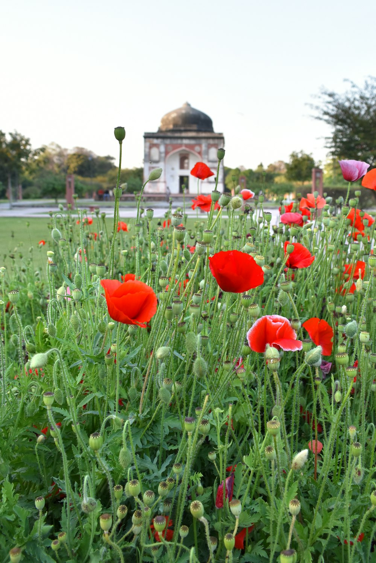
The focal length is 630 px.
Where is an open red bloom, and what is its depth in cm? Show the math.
Position in the image: (235, 271)
Opposite edges: (209, 261), (263, 281)
Apparent span = √((263 − 209)² + (281 − 261)²) = 58 px
Real span ≈ 8.9 cm
Depth = focal length × real span ÷ apparent span = 630 × 8.9 ÷ 58 = 96.7 cm
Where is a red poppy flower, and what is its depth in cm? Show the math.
Position in the image: (129, 301)
Opposite edges: (100, 283), (154, 314)
Apparent span = √((154 − 100)² + (314 − 283)²) = 62 px
Real span ≈ 9.6 cm
Depth = focal length × real span ÷ apparent span = 630 × 9.6 ÷ 62 = 97.5 cm
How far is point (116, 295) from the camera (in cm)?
96.4
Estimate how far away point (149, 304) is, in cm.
96.9
